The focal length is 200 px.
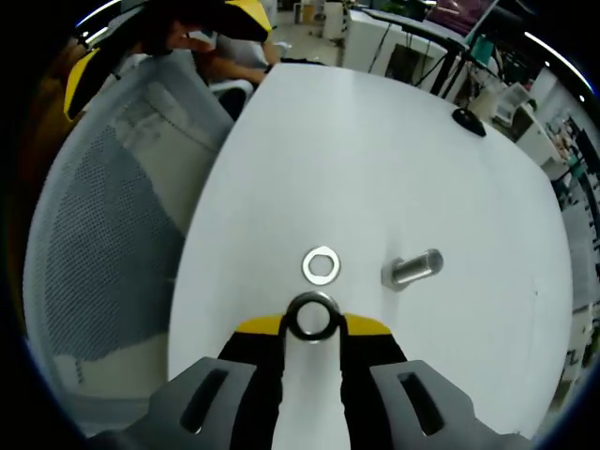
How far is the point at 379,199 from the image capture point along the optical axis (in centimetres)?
21.1

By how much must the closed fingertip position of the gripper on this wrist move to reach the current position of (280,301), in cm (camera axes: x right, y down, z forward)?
(-2.8, 0.4, 4.3)

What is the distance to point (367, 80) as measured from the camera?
1.063 ft

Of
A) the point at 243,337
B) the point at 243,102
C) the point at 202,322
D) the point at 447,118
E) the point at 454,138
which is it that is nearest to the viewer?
the point at 243,337

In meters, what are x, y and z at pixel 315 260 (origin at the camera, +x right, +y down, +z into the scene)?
(0.008, 0.030, 0.184)

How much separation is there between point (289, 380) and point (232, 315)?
0.263 ft

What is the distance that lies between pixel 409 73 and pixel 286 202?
202.8cm

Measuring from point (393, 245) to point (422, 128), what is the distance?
232 mm

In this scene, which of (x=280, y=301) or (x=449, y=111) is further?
(x=449, y=111)

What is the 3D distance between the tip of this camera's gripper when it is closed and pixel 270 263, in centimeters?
7.3

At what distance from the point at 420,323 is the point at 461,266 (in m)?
0.091

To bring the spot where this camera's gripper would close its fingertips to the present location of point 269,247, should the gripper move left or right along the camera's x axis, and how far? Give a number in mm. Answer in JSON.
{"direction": "left", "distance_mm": 40}

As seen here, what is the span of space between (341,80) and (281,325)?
0.420 metres

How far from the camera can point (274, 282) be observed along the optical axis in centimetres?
17.4

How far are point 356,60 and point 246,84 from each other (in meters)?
1.515

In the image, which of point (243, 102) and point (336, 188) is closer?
point (336, 188)

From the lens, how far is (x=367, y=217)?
202 millimetres

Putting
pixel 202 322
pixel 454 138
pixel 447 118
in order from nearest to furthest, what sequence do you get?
pixel 202 322 → pixel 454 138 → pixel 447 118

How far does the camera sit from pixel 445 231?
0.657 feet

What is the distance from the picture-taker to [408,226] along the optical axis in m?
0.200

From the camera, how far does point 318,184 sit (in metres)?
0.214

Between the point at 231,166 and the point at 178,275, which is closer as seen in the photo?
the point at 178,275

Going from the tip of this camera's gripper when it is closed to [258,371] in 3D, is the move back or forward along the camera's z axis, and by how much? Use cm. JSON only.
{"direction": "back", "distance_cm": 7.1}

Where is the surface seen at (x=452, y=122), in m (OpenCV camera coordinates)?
(0.312, -0.227, 0.296)

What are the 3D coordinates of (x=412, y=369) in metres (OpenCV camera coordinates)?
(0.037, 0.050, 0.049)

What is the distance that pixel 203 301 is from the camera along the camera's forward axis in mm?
163

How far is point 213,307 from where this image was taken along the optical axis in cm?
16.2
